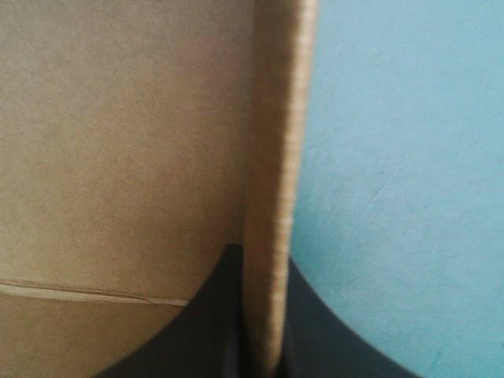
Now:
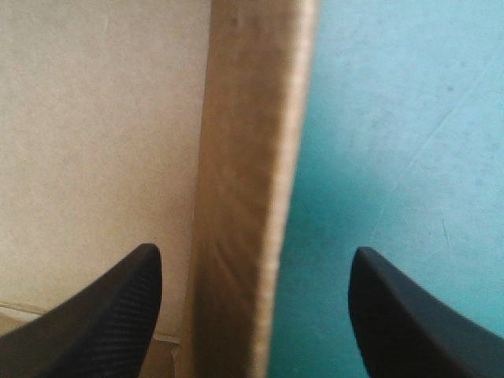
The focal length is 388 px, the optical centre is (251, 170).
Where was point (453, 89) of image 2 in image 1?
[383, 172]
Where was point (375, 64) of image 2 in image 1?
[334, 153]
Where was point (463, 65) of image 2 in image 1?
[389, 157]
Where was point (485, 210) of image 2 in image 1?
[409, 254]
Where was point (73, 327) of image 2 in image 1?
on the gripper
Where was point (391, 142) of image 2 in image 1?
[346, 204]
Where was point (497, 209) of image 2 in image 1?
[417, 254]
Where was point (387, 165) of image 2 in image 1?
[343, 220]
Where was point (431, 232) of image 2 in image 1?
[374, 269]
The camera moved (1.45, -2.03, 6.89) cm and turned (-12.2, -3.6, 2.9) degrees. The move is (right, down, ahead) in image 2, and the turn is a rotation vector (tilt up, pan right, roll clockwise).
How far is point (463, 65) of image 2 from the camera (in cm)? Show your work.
In image 1: (389, 157)
Lens distortion: small
Corrected for the turn = (389, 157) rotated by (12.2, 3.6, -2.9) degrees = (419, 63)
Shift in x = 419 - 463 = -44 px
Pixels from centre = 419 - 251 = 168 px
Depth = (focal length * move right - pixels from centre * move ahead) / shift = (388 * 1.45 - 168 * 6.89) / (-44) = (562.6 - 1157.52) / (-44) = -594.92 / (-44) = 13.5 cm
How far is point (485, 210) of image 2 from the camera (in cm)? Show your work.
In image 1: (409, 254)
Lens distortion: small
Corrected for the turn = (409, 254) rotated by (12.2, 3.6, -2.9) degrees = (437, 163)
Shift in x = 437 - 485 = -48 px
Pixels from centre = 437 - 251 = 186 px
Depth = (focal length * move right - pixels from centre * move ahead) / shift = (388 * 1.45 - 186 * 6.89) / (-48) = (562.6 - 1281.54) / (-48) = -718.94 / (-48) = 15.0 cm
